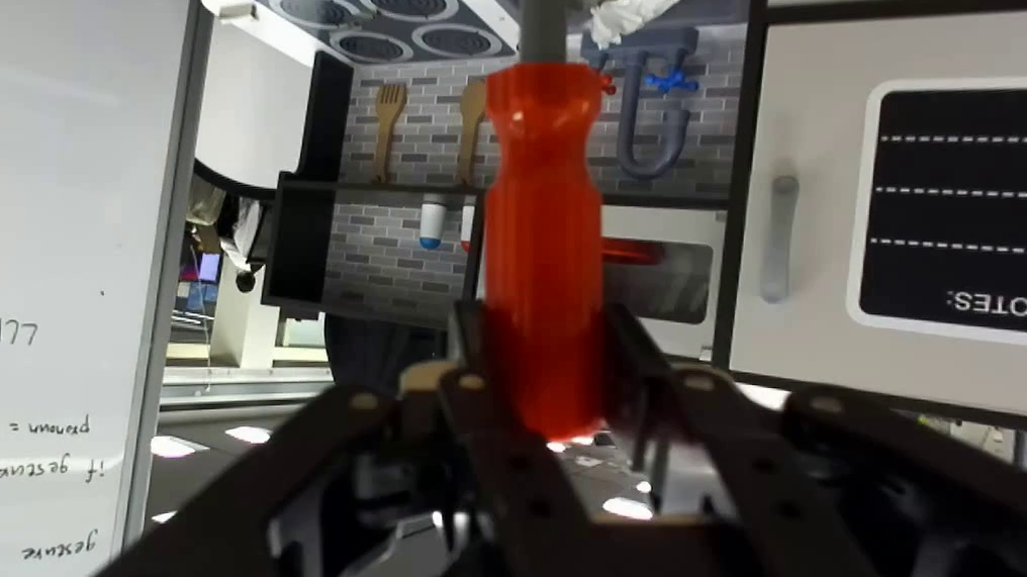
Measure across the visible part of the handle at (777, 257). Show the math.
True size ~ 10.1 cm
Opposite edges: (773, 304), (785, 176)
Size in pixels = sqrt((785 - 773)**2 + (304 - 176)**2) = 129 px
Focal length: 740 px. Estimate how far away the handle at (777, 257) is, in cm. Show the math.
Depth = focal length * true size / size in pixels = 740 * 10.1 / 129 = 57.9 cm
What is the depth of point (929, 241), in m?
0.536
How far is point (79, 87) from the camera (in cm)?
114.4
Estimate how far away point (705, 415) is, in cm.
11.5
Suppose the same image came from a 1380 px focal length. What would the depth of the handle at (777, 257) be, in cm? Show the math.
Depth = focal length * true size / size in pixels = 1380 * 10.1 / 129 = 108.0 cm
